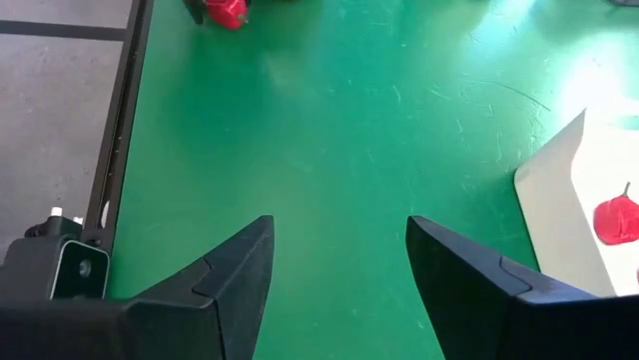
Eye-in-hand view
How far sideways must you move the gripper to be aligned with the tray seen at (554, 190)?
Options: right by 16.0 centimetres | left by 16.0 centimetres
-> right by 16.0 centimetres
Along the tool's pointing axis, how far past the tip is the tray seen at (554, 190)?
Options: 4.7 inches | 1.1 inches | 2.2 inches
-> 4.7 inches
